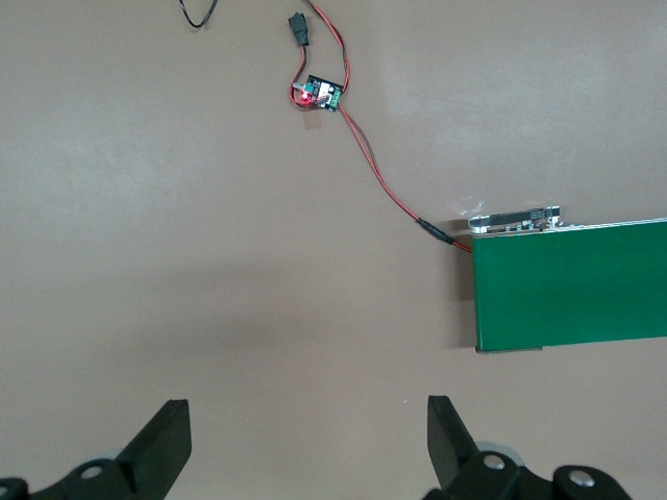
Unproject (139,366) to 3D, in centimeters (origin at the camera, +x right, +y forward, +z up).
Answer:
(-31.0, 63.0, -17.5)

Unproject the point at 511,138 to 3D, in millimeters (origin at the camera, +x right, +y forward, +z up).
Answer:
(234, 540, 157)

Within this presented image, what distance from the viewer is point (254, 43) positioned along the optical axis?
1.765 ft

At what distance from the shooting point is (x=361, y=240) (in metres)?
0.576

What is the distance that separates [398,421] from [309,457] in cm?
15.6

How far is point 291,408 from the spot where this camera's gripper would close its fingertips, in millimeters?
500

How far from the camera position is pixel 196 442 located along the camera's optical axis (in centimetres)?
64.7

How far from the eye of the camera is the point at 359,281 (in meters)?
0.586

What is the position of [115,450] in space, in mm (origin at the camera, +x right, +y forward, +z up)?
(-364, 657, -322)

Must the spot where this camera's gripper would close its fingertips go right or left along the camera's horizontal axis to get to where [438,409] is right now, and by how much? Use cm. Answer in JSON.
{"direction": "right", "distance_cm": 4.5}

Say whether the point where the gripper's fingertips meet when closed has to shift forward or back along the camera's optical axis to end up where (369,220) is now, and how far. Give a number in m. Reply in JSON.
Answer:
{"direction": "forward", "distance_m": 0.406}

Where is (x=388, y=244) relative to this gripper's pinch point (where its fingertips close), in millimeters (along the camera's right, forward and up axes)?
(83, 410, 77)

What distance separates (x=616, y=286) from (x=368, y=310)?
318 mm

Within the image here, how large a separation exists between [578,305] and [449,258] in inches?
6.69

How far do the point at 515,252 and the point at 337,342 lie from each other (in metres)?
0.279

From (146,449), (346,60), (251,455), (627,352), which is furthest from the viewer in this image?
(251,455)

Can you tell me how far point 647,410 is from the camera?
594mm

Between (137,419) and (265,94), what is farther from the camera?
(137,419)

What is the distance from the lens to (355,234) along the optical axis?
57.5cm

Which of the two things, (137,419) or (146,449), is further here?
(137,419)

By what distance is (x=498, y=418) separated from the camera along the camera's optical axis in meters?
0.611

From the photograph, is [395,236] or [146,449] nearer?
[146,449]

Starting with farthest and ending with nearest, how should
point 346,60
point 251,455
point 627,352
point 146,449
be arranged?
point 251,455 > point 627,352 > point 346,60 > point 146,449

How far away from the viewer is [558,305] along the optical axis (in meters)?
0.504

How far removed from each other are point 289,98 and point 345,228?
7.62 inches

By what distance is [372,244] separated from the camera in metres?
0.576

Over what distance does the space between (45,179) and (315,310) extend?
1.446 ft
